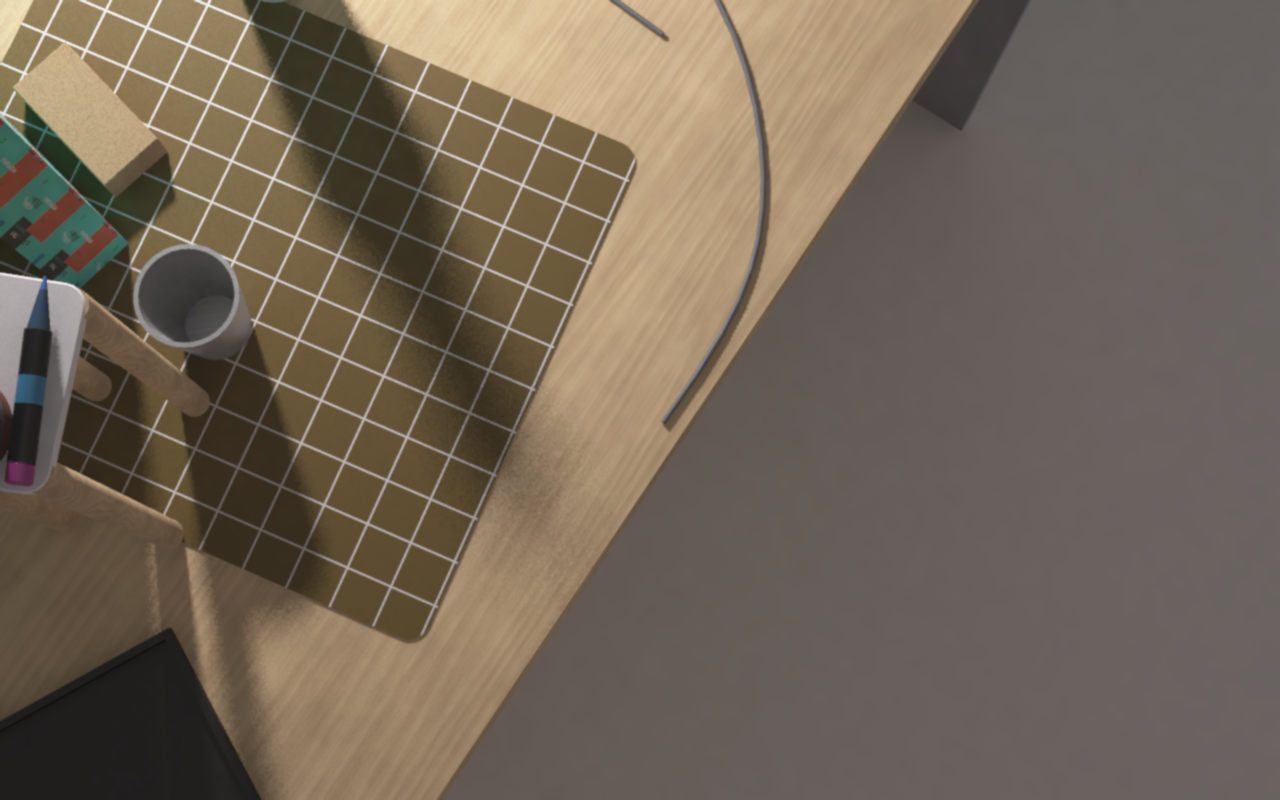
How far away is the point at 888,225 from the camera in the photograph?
2.244 m

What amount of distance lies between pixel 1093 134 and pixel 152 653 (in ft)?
4.403

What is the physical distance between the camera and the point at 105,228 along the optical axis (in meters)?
1.316

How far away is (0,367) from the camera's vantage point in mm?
1046

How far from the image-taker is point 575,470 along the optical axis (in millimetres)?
1340

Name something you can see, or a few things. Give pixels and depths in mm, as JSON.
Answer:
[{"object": "box", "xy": [90, 119], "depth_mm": 1350}, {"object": "marker", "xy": [30, 393], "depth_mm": 1030}]

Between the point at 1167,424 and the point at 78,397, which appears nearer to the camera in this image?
the point at 78,397

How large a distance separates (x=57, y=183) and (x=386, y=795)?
0.440 m

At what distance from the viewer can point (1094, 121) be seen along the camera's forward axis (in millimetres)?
2264

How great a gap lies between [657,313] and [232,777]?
16.32 inches

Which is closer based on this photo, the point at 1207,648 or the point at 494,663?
the point at 494,663

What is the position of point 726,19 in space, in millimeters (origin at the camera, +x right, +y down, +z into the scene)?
(60, -264, 1390)

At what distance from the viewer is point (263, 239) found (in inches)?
53.79

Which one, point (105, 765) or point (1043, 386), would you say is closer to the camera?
point (105, 765)

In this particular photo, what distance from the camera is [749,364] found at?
2.217 m

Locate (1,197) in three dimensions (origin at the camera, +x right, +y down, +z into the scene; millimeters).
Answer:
(-371, -118, 1167)

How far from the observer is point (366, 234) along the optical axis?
1367 mm

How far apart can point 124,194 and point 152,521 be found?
0.254m
